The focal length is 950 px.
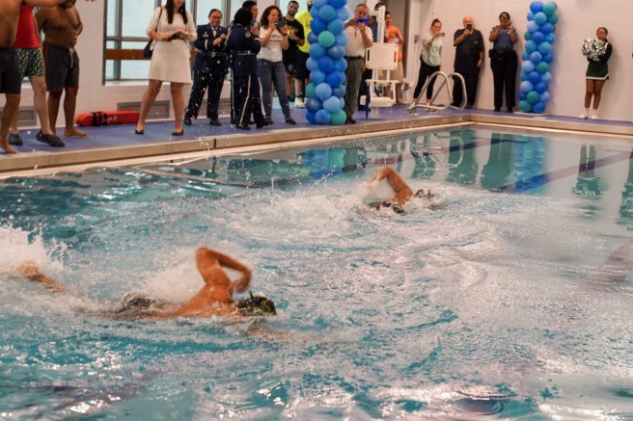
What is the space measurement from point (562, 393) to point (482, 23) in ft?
54.5

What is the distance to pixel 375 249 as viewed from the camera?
21.3ft

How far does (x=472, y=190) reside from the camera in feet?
30.6

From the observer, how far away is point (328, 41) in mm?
13482

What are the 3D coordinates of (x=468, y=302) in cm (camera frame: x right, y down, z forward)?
(86, 52, 535)

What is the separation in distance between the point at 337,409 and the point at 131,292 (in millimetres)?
1823

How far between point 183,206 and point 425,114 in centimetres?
1020

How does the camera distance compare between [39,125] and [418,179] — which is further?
[39,125]

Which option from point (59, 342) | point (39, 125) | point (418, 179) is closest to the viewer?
point (59, 342)

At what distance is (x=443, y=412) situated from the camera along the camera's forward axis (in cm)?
379

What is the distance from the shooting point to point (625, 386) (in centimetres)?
415

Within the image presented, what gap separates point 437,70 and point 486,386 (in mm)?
15896

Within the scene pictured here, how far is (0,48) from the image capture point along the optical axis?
889 cm

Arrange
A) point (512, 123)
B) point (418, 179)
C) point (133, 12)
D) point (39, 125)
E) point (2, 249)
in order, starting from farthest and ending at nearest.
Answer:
1. point (512, 123)
2. point (133, 12)
3. point (39, 125)
4. point (418, 179)
5. point (2, 249)

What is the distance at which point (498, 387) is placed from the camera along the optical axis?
160 inches

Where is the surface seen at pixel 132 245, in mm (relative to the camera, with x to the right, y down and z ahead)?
(-1208, 228, 6341)

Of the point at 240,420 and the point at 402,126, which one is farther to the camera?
the point at 402,126

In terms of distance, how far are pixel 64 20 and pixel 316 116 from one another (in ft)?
15.2

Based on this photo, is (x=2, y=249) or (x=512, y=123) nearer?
(x=2, y=249)

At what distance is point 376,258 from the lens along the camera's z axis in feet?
20.6

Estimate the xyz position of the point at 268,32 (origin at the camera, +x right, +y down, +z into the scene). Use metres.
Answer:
(-0.65, -2.42, 12.89)

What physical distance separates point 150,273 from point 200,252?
3.22 feet

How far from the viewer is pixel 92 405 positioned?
376 cm
